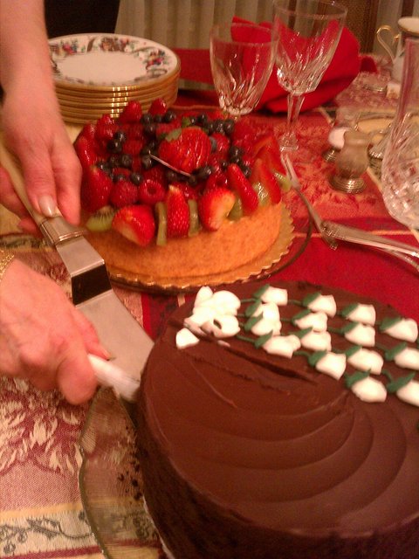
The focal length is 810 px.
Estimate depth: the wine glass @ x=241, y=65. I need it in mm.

1074 mm

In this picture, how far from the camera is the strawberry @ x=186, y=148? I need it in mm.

923 mm

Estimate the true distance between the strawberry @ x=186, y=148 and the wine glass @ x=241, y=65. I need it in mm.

214 mm

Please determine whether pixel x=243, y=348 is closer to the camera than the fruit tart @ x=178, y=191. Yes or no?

yes

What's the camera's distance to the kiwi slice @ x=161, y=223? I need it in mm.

877 mm

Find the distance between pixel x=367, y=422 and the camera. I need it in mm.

700 mm

